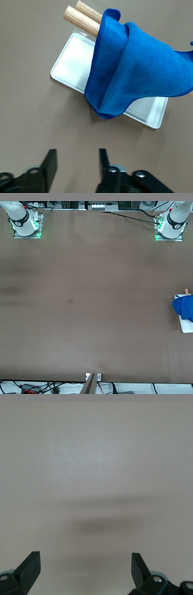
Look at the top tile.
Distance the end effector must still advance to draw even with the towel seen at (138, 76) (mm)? 29 mm
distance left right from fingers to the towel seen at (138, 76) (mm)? 71 mm right
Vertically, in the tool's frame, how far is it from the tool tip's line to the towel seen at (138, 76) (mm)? 86 mm up
